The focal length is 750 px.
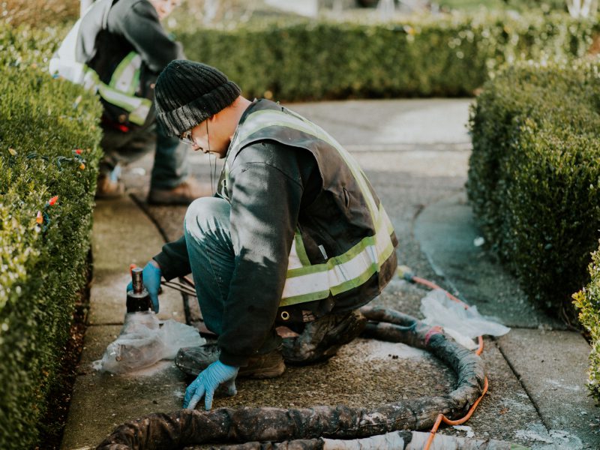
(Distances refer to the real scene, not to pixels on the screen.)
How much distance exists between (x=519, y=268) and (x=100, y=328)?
2398mm

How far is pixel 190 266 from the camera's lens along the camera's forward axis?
143 inches

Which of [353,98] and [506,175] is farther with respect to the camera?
[353,98]

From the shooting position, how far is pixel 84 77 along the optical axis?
497 cm

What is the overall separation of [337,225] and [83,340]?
151 centimetres

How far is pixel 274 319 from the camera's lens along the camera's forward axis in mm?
2994

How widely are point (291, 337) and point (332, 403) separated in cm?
41

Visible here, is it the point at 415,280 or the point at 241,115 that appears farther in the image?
the point at 415,280

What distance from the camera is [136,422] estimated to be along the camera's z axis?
2.80m

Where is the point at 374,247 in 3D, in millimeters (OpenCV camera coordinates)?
(326, 97, 3270)

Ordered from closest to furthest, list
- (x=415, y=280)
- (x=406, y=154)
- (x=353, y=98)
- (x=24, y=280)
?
(x=24, y=280)
(x=415, y=280)
(x=406, y=154)
(x=353, y=98)

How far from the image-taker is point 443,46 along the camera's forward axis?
10.9 metres

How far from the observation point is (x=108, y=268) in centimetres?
469

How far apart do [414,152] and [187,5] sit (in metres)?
6.65

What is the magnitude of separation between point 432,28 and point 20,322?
955 cm

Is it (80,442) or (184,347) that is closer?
(80,442)

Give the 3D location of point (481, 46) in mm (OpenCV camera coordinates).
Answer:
(2630, -2587, 10859)

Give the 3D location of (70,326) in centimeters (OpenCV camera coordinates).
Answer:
(-108, 48, 352)

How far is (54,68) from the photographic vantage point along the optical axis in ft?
16.6

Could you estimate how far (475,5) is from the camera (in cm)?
2075

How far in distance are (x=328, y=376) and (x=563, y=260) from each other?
145 cm

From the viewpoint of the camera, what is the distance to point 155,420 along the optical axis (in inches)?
112

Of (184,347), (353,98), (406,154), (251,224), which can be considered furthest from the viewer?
(353,98)
